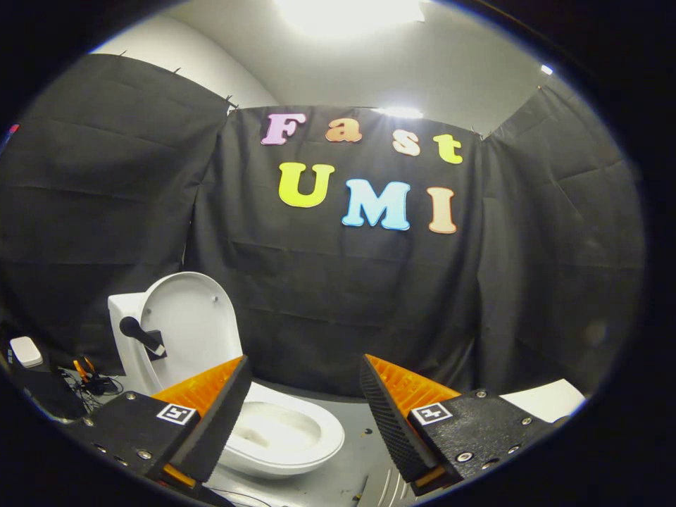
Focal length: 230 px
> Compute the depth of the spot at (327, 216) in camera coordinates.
about 120.1 centimetres
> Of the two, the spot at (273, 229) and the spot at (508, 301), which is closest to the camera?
the spot at (508, 301)
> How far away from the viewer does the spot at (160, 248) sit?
about 98.3 centimetres
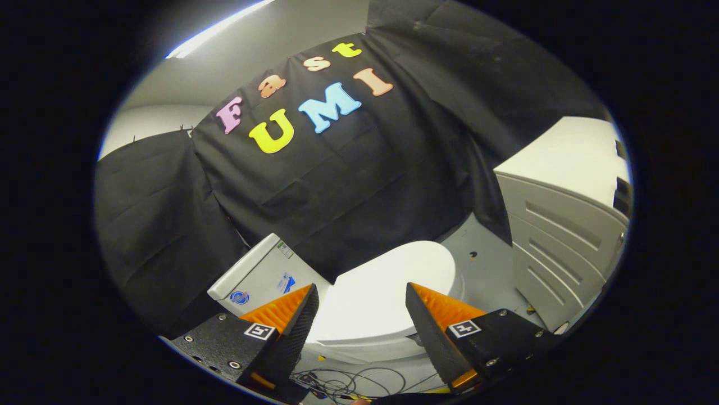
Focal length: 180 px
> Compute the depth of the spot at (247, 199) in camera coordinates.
about 107.3 centimetres
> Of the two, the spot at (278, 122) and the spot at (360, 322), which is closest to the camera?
the spot at (360, 322)
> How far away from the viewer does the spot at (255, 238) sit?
about 108.3 centimetres
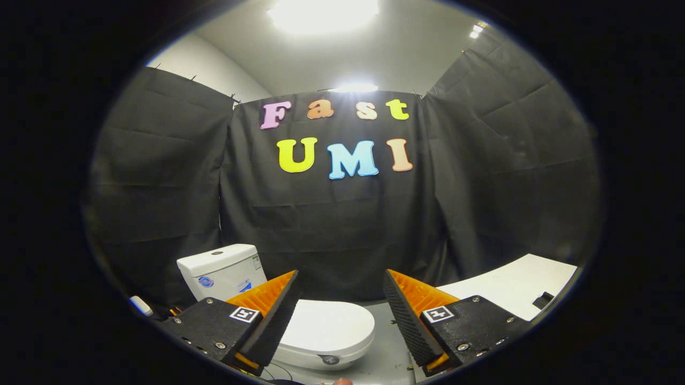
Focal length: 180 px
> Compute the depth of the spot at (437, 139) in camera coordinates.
about 108.4 centimetres
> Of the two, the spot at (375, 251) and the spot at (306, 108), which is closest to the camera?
the spot at (375, 251)
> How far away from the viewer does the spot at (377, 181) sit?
about 118.3 centimetres
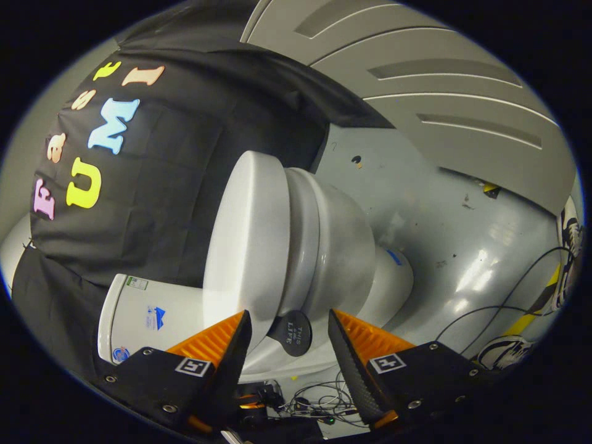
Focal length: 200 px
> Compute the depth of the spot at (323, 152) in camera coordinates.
about 88.3 centimetres
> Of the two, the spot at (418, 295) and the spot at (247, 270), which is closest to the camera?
the spot at (247, 270)
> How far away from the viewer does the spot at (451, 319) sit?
about 28.1 centimetres
